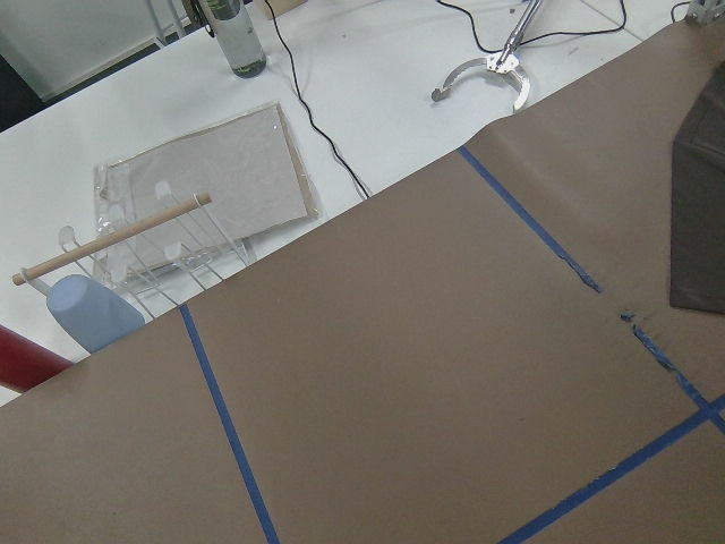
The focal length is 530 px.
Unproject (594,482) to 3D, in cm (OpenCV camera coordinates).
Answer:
(20.4, 18.3, 46.5)

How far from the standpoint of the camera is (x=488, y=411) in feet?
1.68

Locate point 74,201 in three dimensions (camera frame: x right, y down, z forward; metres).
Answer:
(-0.497, -0.127, 0.905)

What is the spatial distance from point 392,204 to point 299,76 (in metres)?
0.44

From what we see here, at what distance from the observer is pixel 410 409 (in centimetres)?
52.8

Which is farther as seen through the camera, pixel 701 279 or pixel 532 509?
pixel 701 279

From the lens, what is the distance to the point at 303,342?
588 millimetres

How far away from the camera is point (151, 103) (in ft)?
3.28

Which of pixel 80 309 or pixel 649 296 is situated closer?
pixel 649 296

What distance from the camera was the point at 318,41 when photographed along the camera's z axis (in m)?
1.01

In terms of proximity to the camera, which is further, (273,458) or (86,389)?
(86,389)

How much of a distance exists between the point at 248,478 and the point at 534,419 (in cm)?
28.6

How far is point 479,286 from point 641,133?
28.4 centimetres

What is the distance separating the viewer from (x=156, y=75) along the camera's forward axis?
1038 mm

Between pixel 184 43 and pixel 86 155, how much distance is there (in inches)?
12.37

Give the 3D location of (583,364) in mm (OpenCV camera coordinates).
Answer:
(216, 87, 516)

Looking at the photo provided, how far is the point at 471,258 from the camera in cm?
59.8

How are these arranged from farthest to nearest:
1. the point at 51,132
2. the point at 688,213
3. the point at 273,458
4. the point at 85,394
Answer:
the point at 51,132 → the point at 85,394 → the point at 688,213 → the point at 273,458

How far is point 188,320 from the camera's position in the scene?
634 mm

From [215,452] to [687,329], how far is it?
0.49m

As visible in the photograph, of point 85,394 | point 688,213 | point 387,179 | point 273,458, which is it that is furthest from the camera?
point 387,179

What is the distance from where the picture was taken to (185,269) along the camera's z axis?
698mm

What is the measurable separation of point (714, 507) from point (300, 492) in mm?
362
